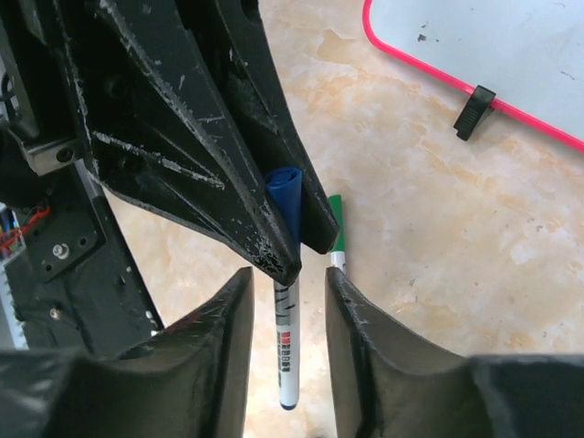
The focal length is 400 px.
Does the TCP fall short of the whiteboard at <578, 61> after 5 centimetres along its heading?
yes
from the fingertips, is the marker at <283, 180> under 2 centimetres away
no
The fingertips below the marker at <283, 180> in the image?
yes
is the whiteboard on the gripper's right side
yes
